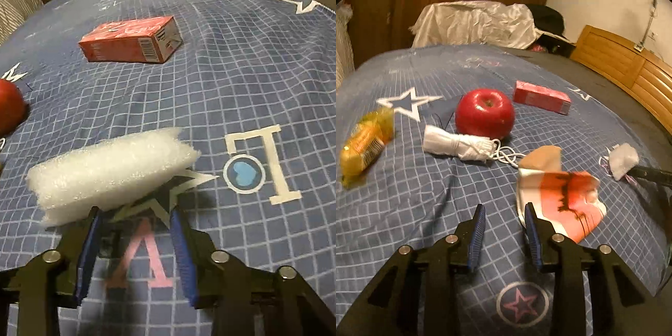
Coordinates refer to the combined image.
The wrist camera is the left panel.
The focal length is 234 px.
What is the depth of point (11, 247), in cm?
14.4
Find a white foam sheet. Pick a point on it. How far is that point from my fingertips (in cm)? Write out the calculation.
Where the fingertips would meet: at (136, 218), depth ≈ 12.9 cm
White foam sheet: at (109, 173), depth ≈ 10.4 cm
Forward = object depth − fingertip depth = 10.4 − 12.9 = -2.5 cm
Right of the fingertips ≈ -1.2 cm
Down from the fingertips ≈ -2.8 cm
Distance = √(forward² + right² + down²) = √((-2.5)² + (-1.2)² + (-2.8)²) = 3.9 cm
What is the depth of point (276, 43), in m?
0.184
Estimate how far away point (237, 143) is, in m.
0.136
